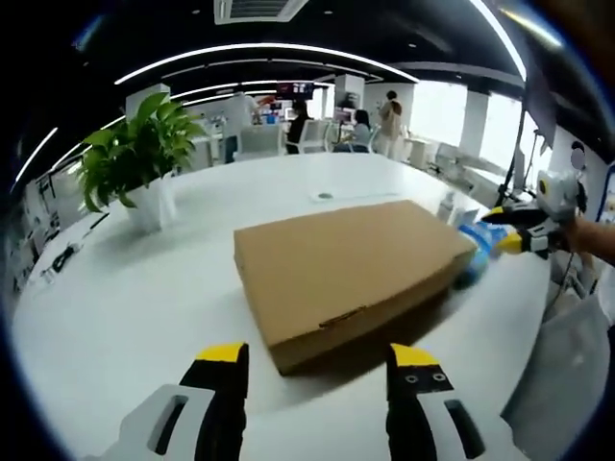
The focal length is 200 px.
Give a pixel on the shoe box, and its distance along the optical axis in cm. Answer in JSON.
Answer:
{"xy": [346, 274], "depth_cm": 18.5}

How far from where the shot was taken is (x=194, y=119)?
38.5 cm

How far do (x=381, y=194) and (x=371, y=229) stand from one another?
1.309 feet

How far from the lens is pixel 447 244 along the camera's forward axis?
233 mm

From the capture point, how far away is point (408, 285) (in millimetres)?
178

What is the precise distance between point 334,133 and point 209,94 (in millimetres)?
4449

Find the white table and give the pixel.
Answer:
[125, 307]

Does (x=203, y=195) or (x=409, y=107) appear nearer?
(x=203, y=195)

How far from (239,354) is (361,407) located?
0.16 meters

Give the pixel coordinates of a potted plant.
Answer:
(139, 159)

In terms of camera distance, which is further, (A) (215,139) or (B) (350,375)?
(A) (215,139)

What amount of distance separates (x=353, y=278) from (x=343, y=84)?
19.846 feet

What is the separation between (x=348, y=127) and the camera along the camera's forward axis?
315.8 centimetres

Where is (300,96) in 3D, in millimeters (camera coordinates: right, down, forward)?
(-272, -2368, 2417)

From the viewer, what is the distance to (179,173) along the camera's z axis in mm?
2276

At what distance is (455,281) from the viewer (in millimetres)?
304

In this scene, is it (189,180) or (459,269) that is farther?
(189,180)

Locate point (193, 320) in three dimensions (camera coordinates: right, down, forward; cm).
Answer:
(-16.9, 9.2, 22.8)

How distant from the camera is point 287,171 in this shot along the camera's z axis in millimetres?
734

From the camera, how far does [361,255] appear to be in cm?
20.7
